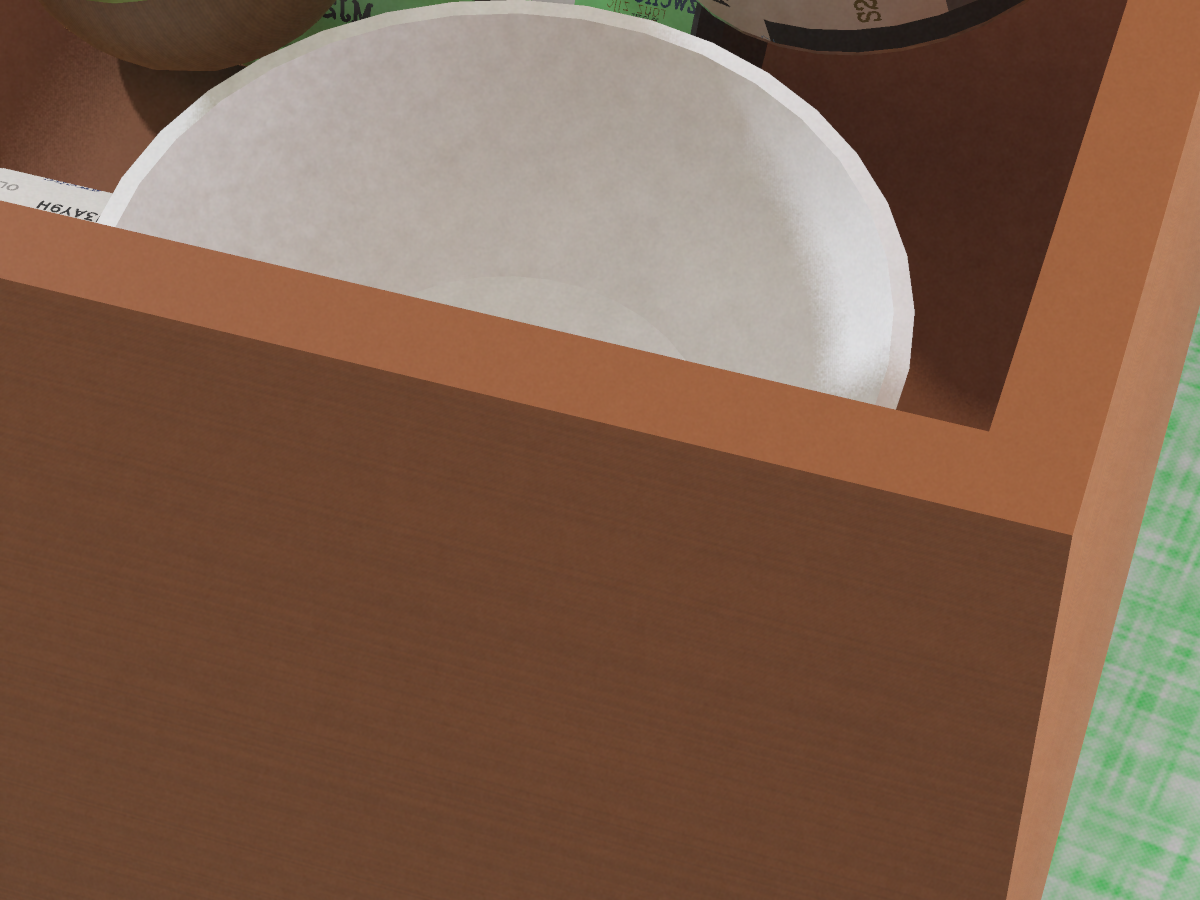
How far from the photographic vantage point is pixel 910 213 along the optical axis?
0.553 metres

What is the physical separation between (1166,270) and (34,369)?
13.6 centimetres

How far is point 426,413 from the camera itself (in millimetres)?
300

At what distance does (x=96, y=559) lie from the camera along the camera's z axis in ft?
1.111

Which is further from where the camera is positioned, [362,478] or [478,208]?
[478,208]

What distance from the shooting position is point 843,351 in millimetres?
433

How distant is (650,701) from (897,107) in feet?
0.892

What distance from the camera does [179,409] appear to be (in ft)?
1.026

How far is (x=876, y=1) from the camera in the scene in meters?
0.483

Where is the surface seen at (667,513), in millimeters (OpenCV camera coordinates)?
(7, 7, 299)

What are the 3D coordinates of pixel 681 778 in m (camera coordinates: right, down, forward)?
(0.009, 0.038, 0.333)

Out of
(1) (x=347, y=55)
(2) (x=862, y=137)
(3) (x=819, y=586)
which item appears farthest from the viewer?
(2) (x=862, y=137)

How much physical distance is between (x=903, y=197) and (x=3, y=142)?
17.5cm

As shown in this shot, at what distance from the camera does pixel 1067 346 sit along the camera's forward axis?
11.76 inches

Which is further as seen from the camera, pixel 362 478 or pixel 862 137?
pixel 862 137

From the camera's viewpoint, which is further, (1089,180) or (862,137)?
(862,137)

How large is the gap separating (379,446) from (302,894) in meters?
0.095

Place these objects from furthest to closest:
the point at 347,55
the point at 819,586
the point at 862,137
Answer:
the point at 862,137, the point at 347,55, the point at 819,586

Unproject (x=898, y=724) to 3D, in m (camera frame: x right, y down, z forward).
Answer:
(0.032, 0.030, 0.313)

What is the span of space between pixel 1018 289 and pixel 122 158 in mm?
174

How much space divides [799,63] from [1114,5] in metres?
0.067

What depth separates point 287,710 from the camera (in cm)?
34.9

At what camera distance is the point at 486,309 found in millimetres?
462
